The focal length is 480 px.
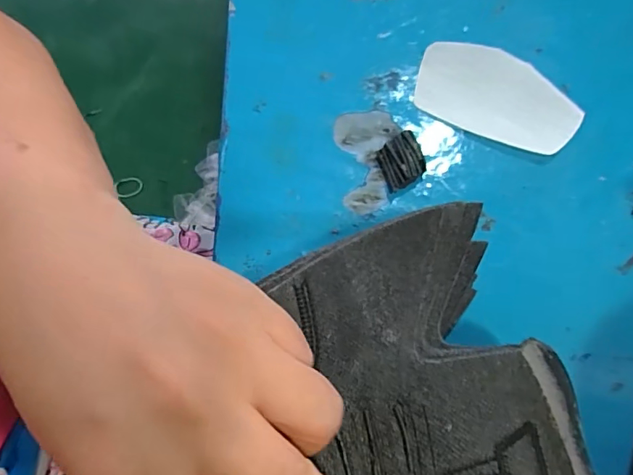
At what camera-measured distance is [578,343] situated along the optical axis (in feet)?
0.798

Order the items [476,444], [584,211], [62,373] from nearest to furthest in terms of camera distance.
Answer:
[62,373], [476,444], [584,211]

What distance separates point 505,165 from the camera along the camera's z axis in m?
0.271

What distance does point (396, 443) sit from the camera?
17.8 centimetres

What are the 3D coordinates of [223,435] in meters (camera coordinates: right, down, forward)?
(-0.025, 0.054, 0.130)

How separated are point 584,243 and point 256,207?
0.583ft

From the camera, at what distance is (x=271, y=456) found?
136mm

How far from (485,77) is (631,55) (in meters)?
0.095

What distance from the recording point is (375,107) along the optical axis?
28.4 cm

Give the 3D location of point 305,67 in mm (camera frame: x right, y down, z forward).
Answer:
(-7, -103, 296)

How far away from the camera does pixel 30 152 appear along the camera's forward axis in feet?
0.567

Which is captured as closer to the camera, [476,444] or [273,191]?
[476,444]

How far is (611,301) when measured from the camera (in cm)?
25.0

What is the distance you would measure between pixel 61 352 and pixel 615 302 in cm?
25.3

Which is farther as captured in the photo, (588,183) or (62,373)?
(588,183)

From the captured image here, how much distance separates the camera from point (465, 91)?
0.285m

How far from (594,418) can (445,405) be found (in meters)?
0.103

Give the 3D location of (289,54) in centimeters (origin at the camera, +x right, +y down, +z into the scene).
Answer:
(-1.6, -11.2, 29.9)

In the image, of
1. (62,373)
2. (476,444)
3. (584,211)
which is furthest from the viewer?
(584,211)

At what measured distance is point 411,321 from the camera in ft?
0.628

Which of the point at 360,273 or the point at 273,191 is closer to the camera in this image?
the point at 360,273

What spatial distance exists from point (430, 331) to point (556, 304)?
0.311ft

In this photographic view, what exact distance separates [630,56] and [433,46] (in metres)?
0.121
